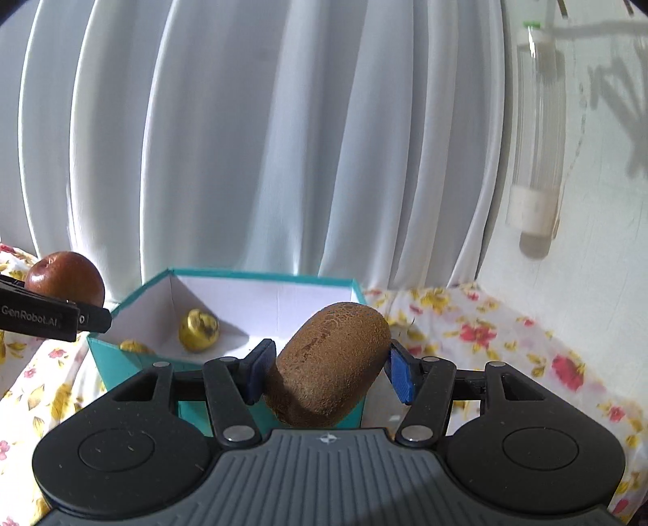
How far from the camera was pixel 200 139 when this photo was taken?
427 millimetres

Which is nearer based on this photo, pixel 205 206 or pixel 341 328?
pixel 341 328

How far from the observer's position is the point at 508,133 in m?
0.508

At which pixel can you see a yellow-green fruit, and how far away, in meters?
(199,329), 0.378 meters

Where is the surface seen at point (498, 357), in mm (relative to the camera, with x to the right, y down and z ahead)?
(274, 136, 417)

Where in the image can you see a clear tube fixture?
[534,162]

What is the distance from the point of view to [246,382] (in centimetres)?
9.5

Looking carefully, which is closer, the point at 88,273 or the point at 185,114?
the point at 88,273

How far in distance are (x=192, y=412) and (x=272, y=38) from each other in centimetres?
54.1

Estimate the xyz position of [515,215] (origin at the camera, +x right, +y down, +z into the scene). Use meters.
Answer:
(0.327, -0.101, 0.446)

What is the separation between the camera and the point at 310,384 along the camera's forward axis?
0.102m

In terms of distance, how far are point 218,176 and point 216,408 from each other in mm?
474

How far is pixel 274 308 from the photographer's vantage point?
0.428 metres

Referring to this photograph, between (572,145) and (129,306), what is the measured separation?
0.737m

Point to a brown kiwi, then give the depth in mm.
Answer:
(329, 359), 107 mm

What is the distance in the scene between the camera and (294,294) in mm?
419

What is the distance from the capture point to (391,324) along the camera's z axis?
1.637 feet

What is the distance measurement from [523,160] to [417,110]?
21.4 cm

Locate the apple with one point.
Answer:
(65, 276)

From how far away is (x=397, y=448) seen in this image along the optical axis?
0.168ft
